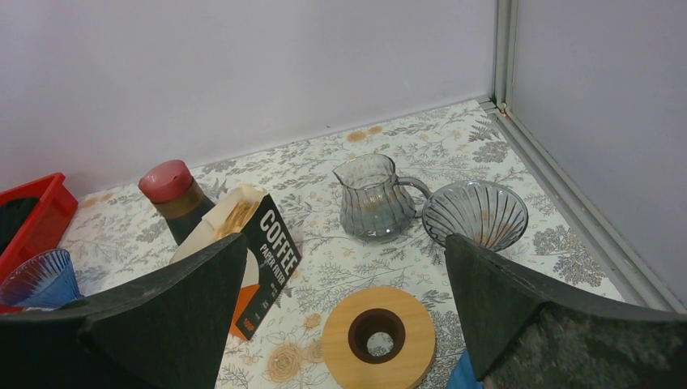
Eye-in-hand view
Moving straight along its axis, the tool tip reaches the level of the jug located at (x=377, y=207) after 20.4 cm.
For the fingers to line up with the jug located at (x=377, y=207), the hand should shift 4.1 cm to the right.
